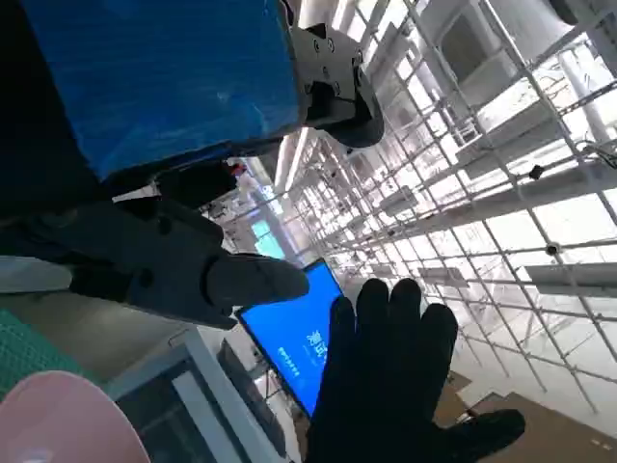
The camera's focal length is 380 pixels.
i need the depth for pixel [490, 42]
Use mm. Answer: The camera is separated from pixel [490, 42] by 2827 millimetres.
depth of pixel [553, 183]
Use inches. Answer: Pixel [553, 183] appears at a camera distance of 112.9 inches.
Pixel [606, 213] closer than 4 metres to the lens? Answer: yes
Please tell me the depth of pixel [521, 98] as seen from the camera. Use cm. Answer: Pixel [521, 98] has a depth from the camera of 285.2 centimetres.
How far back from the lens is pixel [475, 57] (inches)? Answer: Along the camera's viewing axis, pixel [475, 57] is 118.5 inches out.
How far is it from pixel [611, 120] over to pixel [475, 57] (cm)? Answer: The distance separating pixel [611, 120] and pixel [475, 57] is roughly 110.4 centimetres.
